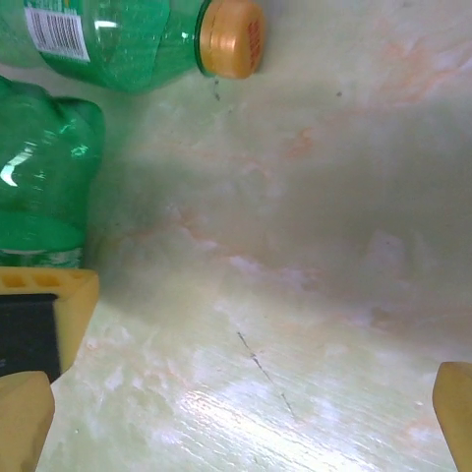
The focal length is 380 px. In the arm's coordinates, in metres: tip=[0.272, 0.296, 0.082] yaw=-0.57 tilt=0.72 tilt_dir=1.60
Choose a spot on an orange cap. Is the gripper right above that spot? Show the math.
Orange cap: at (230, 37)
Where the gripper would land: (316, 348)
Gap right in the picture ≈ -0.017 m
Gap up in the picture ≈ 0.120 m
Picture right, in the arm's axes = (cos(yaw), sin(yaw)) = (cos(-0.57), sin(-0.57)) = (0.842, -0.540)
Picture up, in the arm's axes = (-sin(yaw), cos(yaw)) = (0.540, 0.842)
Move = gap right × picture right + gap up × picture up = -0.017 × (0.842, -0.540) + 0.120 × (0.540, 0.842) = (0.050, 0.110) m
New position = tip + move = (0.272, 0.296) + (0.050, 0.110) = (0.322, 0.406) m
Length of the move = √(0.050² + 0.110²) = 0.121 m
Lined up (within 0.02 m)? 0.121 ≥ 0.02, so no
